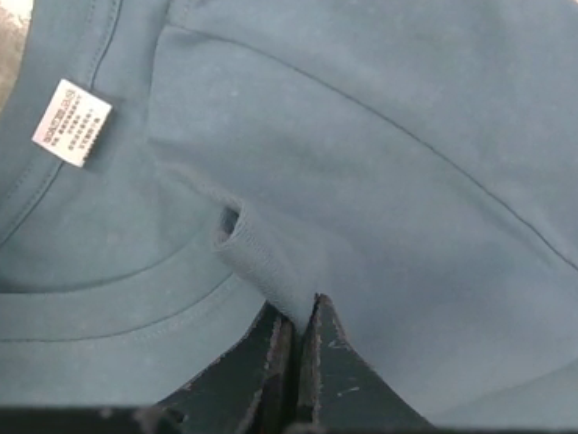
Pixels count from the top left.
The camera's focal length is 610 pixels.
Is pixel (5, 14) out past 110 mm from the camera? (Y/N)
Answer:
Y.
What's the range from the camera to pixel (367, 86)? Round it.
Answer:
23 cm.
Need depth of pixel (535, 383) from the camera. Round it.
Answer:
27 cm.
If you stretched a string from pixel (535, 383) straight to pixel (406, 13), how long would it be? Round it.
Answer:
17 cm.
